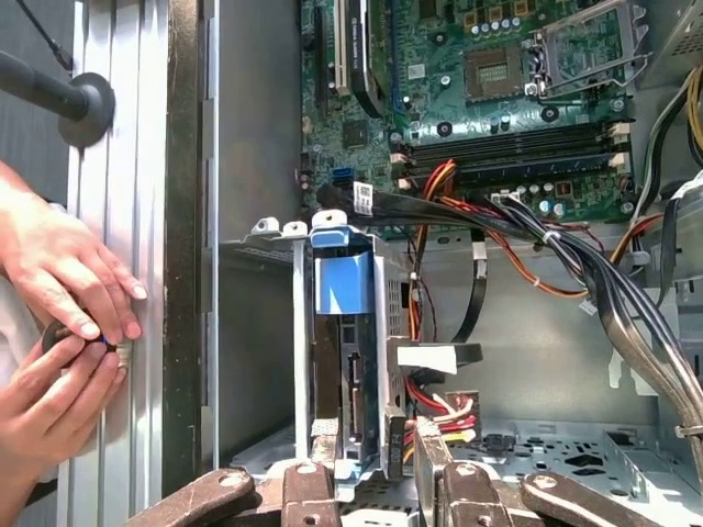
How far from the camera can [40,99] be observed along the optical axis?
42.7 cm

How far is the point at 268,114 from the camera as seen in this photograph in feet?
1.02

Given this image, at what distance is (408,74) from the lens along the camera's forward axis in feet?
1.14

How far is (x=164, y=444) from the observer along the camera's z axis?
8.04 inches

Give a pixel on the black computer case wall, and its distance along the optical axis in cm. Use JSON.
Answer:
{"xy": [181, 273], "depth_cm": 21.0}

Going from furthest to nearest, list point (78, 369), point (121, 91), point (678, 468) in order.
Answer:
point (121, 91), point (78, 369), point (678, 468)

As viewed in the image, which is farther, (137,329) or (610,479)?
(137,329)

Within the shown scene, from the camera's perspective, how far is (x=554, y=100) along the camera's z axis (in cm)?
31.1

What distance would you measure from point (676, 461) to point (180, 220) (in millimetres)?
306

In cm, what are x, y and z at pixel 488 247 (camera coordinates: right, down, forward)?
(10.6, -1.6, 33.4)

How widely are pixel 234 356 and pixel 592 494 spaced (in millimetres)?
199

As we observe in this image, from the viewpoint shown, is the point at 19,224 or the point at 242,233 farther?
the point at 19,224

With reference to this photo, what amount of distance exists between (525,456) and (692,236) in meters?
0.16

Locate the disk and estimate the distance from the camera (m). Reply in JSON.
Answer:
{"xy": [341, 288], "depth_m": 0.202}

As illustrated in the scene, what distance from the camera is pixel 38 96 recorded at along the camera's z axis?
423 mm

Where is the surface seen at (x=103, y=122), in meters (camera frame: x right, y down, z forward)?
(-0.265, -0.157, 0.465)

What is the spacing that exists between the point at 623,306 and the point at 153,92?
46.2cm

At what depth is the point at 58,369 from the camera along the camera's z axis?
37.8 cm

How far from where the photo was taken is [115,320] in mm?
405
